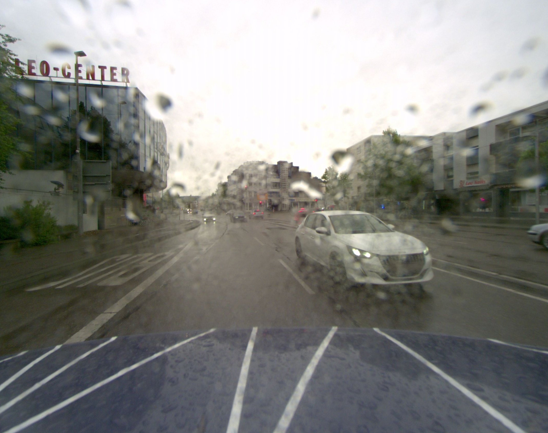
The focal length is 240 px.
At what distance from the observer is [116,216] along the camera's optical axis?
71.6 ft

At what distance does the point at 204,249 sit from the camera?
10.3 meters

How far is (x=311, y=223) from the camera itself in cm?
636

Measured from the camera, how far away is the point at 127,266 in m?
7.22

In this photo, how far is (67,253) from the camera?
9.55 meters

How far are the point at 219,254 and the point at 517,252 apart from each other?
9.80m

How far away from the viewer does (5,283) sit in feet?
16.9

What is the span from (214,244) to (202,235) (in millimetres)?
4856

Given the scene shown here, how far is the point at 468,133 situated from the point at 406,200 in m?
17.7

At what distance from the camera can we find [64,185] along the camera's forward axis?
17528 mm

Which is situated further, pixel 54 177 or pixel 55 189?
pixel 54 177

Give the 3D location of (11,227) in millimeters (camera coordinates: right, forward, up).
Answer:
(-12486, 10207, -527)

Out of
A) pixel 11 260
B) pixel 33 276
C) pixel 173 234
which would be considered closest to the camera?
pixel 33 276

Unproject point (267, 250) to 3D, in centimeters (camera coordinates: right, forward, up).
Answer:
(-29, 948, -133)

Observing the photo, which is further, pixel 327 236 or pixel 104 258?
pixel 104 258

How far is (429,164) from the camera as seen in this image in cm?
3004

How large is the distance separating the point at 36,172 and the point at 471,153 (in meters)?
39.6

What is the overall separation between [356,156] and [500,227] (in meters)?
38.9

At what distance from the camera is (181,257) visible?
8.51m

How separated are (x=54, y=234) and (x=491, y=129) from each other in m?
35.2

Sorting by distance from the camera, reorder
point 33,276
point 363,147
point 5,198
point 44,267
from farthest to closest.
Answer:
point 363,147, point 5,198, point 44,267, point 33,276

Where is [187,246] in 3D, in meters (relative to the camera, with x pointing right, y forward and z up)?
(-4.19, 10.98, -1.43)

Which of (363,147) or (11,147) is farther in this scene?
(363,147)
